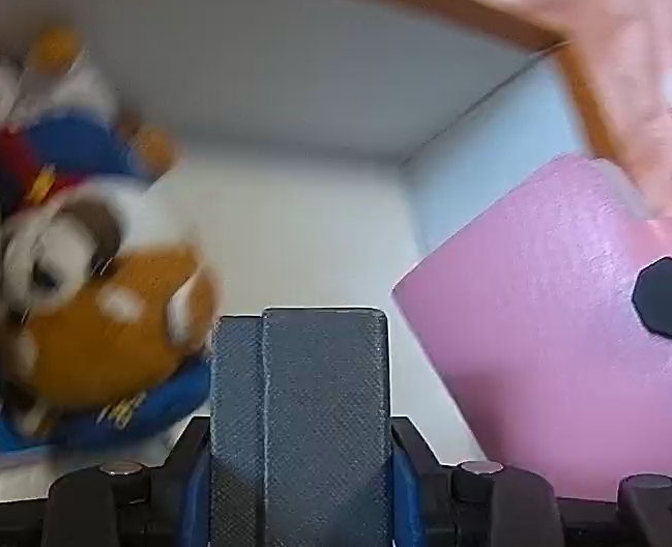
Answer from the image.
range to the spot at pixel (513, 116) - 321mm
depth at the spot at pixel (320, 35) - 255mm
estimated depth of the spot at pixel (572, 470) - 187mm
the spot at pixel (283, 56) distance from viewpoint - 260mm
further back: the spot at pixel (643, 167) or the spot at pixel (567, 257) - the spot at pixel (643, 167)
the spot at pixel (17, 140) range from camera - 206mm
